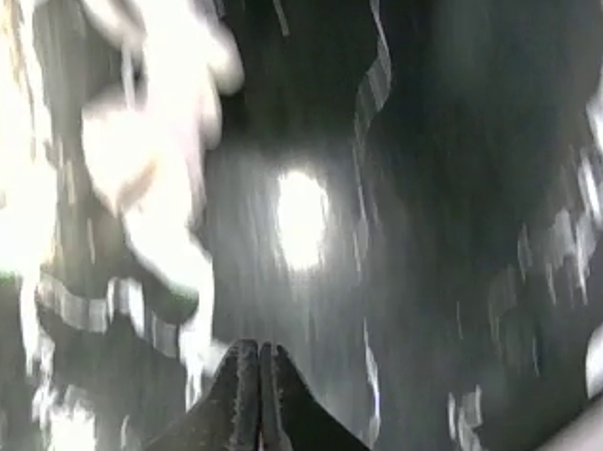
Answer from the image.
* **camera depth of the spot at pixel (x=270, y=205) (millimeters):** 208
* **range the spot at pixel (x=332, y=241) to the spot at pixel (x=270, y=205) (millimeters):** 21
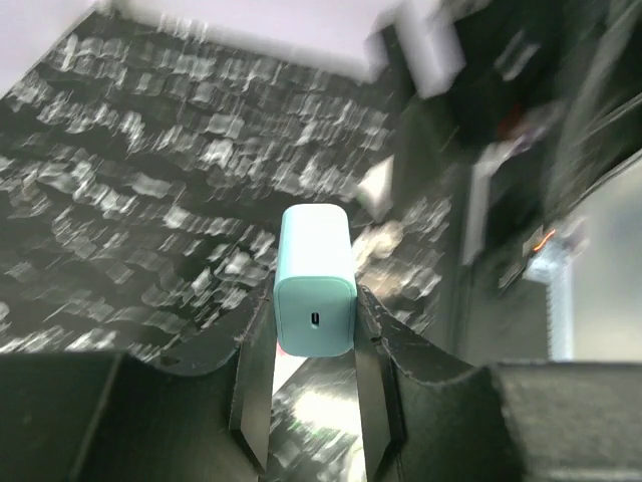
* **camera depth of the spot at pixel (x=263, y=408) (millimeters):** 103
* **range the spot at pixel (x=306, y=259) to the spot at pixel (x=263, y=408) (millimeters):** 48
